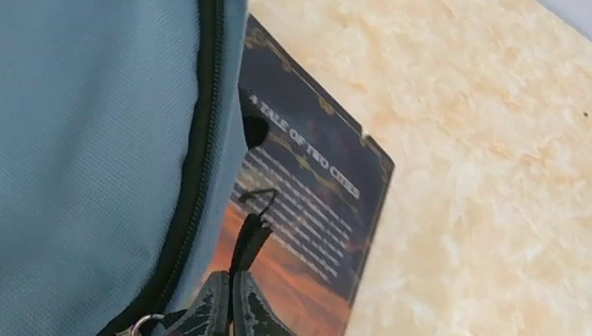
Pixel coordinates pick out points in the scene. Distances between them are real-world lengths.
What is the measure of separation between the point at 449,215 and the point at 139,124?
28.4cm

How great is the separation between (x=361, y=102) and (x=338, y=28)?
0.204 ft

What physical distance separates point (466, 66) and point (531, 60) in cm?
8.5

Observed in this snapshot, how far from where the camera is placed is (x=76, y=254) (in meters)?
0.189

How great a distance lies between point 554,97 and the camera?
20.59 inches

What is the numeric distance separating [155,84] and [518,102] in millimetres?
380

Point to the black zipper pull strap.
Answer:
(252, 232)

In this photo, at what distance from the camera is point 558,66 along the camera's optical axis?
539 mm

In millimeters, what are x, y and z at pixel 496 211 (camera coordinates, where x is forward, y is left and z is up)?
(445, -162, -37)

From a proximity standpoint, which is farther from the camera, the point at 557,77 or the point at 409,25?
the point at 557,77

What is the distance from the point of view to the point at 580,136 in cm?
52.3

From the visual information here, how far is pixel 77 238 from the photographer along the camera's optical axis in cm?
19.0

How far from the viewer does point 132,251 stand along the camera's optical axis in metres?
0.201

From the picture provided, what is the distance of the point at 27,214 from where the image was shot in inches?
7.17

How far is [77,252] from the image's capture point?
0.190 m

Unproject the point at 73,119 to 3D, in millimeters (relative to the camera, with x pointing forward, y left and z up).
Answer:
(198, 86, 19)

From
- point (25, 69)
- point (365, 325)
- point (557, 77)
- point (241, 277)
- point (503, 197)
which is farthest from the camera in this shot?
point (557, 77)

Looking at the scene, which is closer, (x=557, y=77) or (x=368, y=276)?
(x=368, y=276)
